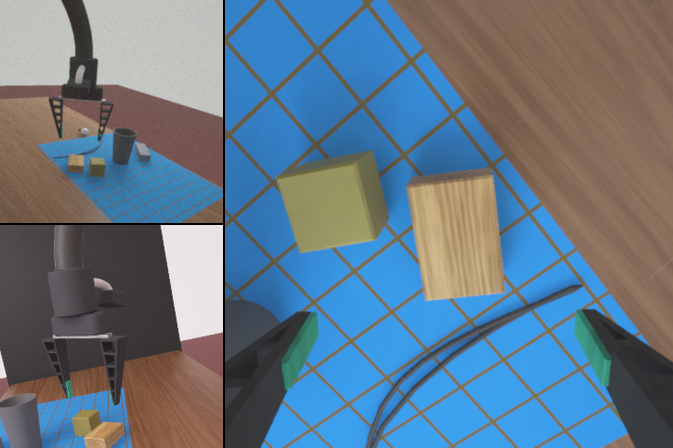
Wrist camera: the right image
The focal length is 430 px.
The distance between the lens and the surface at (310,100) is 21 cm.
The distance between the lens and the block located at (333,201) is 18 cm.
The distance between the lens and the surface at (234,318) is 22 cm.
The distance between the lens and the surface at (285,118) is 21 cm.
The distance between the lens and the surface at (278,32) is 20 cm.
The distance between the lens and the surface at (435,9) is 19 cm.
